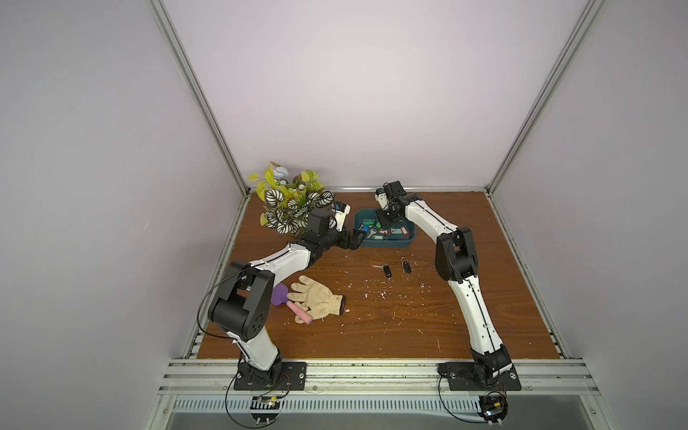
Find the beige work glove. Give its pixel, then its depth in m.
(309, 295), 0.900 m
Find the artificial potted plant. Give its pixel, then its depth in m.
(292, 204), 0.874 m
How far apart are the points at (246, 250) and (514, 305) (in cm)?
101.2
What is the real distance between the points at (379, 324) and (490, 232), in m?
0.623
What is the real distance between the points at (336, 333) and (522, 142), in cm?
100.4
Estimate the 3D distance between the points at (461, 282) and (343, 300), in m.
0.402
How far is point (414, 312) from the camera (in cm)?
87.2
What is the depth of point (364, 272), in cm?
97.3
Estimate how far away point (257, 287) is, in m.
0.481
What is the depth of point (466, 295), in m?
0.669
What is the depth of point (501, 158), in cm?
113.3
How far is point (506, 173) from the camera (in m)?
1.159
